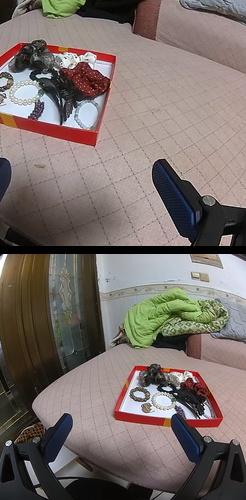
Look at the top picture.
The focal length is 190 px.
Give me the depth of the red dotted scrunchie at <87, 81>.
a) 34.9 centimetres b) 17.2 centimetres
a
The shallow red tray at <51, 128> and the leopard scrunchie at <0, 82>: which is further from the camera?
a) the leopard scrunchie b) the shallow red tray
a
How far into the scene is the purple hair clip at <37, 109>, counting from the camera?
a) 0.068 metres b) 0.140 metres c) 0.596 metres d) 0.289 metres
d
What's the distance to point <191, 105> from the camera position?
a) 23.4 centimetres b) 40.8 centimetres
b
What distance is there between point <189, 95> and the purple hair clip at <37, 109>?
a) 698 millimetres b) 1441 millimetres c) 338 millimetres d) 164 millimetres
c
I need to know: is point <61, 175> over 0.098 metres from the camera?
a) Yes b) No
a
